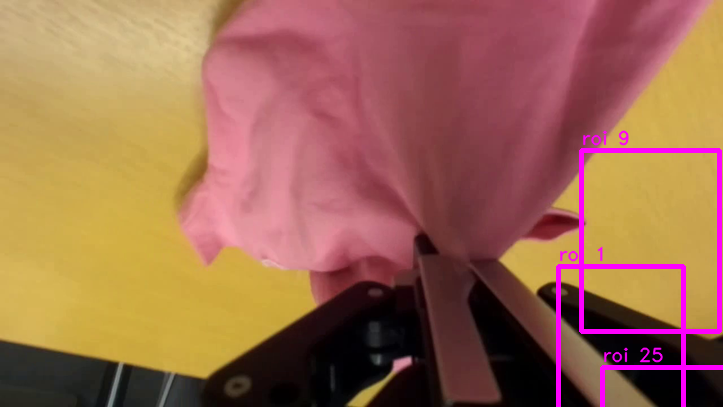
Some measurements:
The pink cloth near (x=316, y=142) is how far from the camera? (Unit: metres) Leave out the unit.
0.244
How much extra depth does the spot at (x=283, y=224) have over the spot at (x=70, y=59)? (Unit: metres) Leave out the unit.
0.061
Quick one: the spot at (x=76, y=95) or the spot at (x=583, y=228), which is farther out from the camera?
spot at (x=583, y=228)
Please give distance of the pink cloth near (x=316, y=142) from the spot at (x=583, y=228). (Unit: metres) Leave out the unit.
0.289
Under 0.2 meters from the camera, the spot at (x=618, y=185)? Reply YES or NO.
NO
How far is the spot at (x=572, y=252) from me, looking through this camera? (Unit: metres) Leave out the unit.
0.425
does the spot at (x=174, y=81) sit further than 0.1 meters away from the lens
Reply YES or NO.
YES
